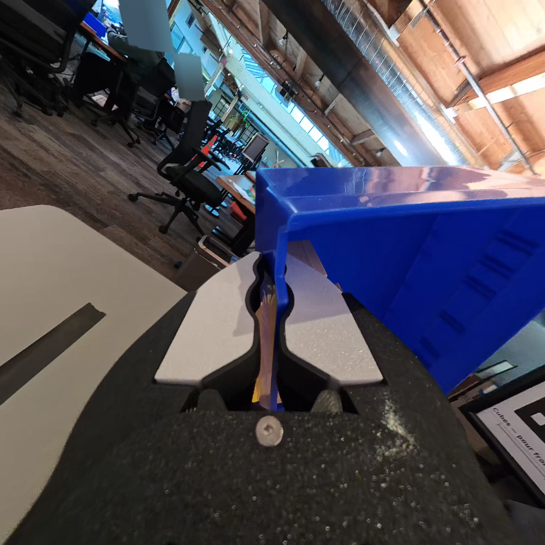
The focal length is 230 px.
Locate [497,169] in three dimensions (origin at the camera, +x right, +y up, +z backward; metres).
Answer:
(3.355, 1.541, -3.415)

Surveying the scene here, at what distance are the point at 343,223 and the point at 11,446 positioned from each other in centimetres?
29.4

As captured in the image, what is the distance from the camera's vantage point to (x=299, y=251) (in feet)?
0.512

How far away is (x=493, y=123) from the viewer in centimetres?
313.4

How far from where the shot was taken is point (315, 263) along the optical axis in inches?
5.84

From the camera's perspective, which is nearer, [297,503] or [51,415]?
[297,503]

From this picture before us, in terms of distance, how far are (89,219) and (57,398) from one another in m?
1.596

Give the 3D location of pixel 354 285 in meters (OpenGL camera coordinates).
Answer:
(0.084, -0.013, -0.235)

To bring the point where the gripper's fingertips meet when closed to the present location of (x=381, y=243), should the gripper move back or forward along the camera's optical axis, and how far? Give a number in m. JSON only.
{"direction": "forward", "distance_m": 0.074}

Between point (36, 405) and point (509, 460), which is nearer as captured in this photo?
point (36, 405)

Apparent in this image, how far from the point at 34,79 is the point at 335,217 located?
319.2 cm

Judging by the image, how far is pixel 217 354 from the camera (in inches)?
2.74

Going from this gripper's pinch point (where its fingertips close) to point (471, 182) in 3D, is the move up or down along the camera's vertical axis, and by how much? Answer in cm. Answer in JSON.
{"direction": "up", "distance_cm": 4.4}

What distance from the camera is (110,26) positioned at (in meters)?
2.619

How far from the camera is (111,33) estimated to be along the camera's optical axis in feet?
7.675

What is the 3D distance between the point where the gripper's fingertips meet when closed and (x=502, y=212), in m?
0.190

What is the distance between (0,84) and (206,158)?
1.817m

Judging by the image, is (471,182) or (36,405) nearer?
(471,182)

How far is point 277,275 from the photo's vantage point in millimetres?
97

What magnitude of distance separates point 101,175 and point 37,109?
0.824 m

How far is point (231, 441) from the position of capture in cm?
4.7

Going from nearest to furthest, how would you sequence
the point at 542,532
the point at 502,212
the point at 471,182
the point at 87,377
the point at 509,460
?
the point at 471,182 < the point at 502,212 < the point at 87,377 < the point at 542,532 < the point at 509,460

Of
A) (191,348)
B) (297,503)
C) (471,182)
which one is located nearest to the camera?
(297,503)

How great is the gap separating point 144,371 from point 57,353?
235 mm

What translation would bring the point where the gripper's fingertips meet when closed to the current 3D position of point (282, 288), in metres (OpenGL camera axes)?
(0.005, -0.016, 0.047)

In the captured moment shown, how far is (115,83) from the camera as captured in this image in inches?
95.62

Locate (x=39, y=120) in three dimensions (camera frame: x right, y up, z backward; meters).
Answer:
(-1.863, 1.214, -1.829)
